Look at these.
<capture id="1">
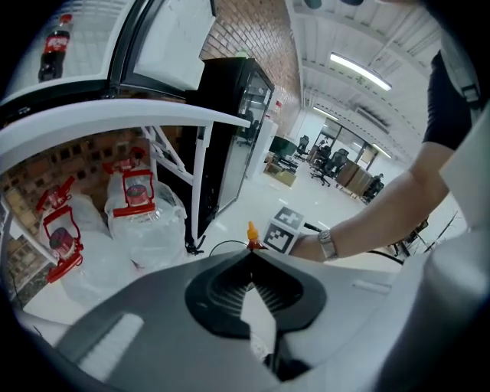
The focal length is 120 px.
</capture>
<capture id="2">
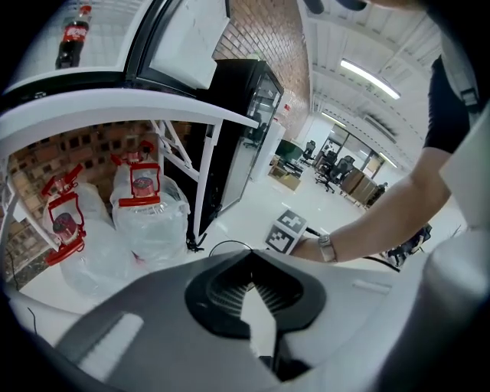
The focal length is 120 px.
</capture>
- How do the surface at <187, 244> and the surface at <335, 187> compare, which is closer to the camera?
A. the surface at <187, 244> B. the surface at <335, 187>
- A. the surface at <187, 244>
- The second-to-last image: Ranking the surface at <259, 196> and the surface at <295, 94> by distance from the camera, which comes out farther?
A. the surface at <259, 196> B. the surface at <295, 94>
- B. the surface at <295, 94>
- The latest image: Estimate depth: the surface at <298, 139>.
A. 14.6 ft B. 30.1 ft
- A. 14.6 ft
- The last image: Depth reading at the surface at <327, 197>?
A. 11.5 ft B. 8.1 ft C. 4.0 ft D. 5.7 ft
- B. 8.1 ft
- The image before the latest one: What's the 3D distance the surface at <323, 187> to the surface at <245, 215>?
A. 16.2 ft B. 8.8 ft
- B. 8.8 ft
